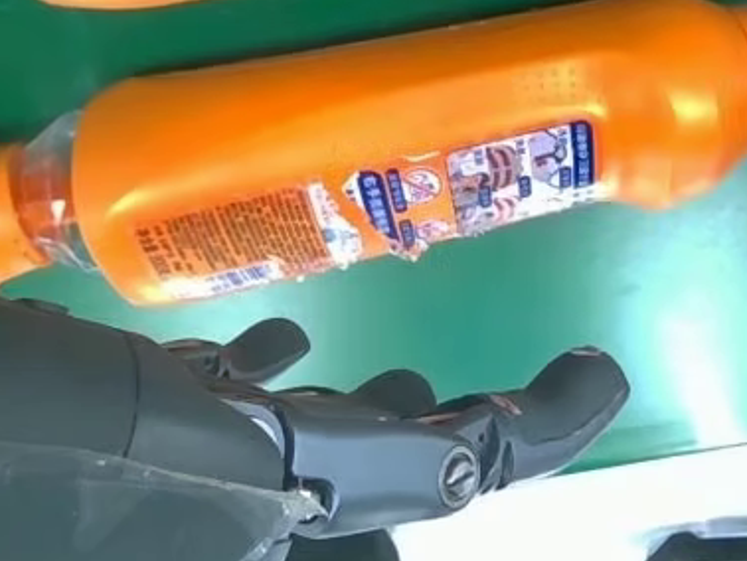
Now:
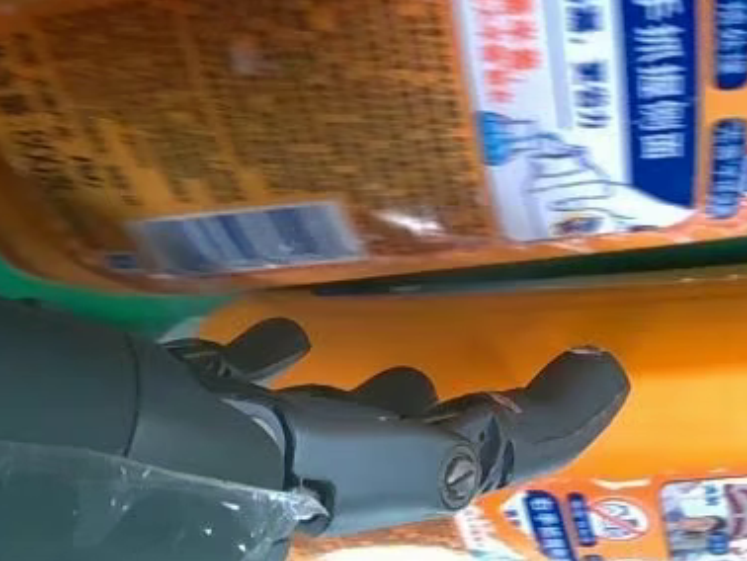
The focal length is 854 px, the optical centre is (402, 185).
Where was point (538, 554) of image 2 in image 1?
[368, 225]
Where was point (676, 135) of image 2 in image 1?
out of view
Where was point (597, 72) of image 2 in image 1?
out of view
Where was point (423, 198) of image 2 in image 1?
out of view
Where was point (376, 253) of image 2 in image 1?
out of view
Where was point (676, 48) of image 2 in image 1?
out of view
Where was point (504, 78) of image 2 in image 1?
out of view
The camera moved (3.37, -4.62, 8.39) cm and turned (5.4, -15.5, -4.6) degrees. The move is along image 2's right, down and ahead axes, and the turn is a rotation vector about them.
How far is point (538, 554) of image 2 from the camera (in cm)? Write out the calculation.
Match in image 1: (368, 225)
Lens distortion: small
Corrected for the turn = (368, 225) rotated by (-5.4, 15.5, 4.6) degrees = (597, 315)
Disparity in y = 315 − 554 = -239 px
Pixels from centre = 315 − 185 = 130 px
Depth = (focal length × move down − pixels from centre × move ahead) / disparity = (854 × (-4.62) − 130 × 8.39) / (-239) = (-3945.48 − 1090.7) / (-239) = -5036.18 / (-239) = 21.1 cm
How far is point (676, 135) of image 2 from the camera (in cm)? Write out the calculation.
Match in image 1: out of view, so can't triangulate
Depth by eye ≈ 10.2 cm
